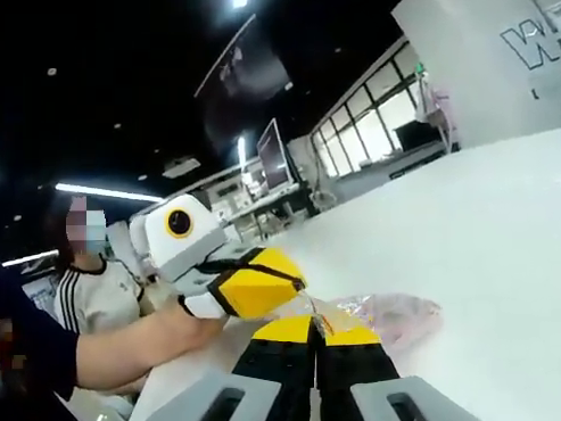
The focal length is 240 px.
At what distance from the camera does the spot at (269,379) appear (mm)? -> 64 millimeters
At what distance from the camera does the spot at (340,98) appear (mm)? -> 4272 millimeters
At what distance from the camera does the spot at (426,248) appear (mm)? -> 240 millimeters
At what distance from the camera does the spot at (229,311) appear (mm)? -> 161 millimeters
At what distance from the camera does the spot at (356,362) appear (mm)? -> 70 millimeters
